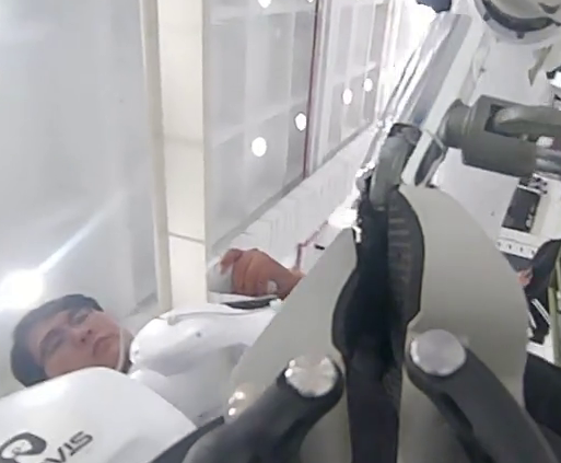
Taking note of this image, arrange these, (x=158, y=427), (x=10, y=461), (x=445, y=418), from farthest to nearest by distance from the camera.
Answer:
(x=158, y=427) → (x=10, y=461) → (x=445, y=418)

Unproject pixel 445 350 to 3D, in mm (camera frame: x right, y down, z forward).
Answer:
(27, 19, 81)

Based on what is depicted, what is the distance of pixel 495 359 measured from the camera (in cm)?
8.5

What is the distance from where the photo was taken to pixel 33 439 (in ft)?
1.31

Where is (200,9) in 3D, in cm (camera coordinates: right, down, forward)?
(-68.4, -193.8, 476.8)

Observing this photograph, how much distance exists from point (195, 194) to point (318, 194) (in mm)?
1914

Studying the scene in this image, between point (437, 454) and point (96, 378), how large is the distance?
17.69 inches

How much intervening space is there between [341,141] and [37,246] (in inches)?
156.27

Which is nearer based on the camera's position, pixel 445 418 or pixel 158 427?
pixel 445 418

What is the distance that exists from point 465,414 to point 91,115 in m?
4.91

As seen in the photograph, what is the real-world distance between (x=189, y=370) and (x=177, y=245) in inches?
195.11

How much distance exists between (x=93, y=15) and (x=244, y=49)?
169.8cm

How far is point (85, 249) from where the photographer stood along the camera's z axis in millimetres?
4781

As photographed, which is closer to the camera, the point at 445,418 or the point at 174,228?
the point at 445,418

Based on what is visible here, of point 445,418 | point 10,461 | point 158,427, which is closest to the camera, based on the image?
point 445,418

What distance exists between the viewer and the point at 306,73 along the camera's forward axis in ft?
21.84

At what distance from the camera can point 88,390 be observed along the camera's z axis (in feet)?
1.49

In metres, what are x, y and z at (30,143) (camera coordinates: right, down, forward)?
(-1.850, -0.649, 4.251)

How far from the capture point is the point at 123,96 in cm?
484.6

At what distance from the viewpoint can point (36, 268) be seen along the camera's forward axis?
445.6 cm

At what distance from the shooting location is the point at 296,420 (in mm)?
80

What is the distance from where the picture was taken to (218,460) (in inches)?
2.84
